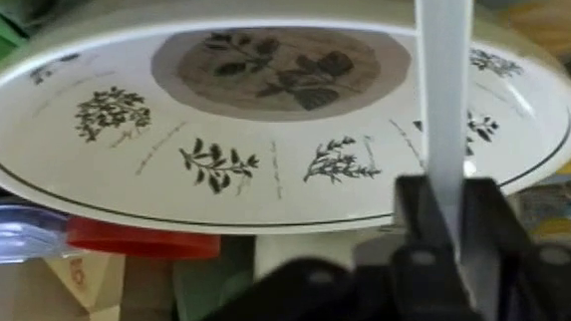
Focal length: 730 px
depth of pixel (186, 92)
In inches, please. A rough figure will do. About 18 in
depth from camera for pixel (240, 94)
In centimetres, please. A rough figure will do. About 45 cm
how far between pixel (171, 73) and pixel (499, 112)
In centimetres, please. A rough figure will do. About 19 cm
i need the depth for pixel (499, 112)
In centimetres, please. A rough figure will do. About 39 cm
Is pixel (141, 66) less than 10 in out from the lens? No
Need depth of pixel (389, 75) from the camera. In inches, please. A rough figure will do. About 17 in
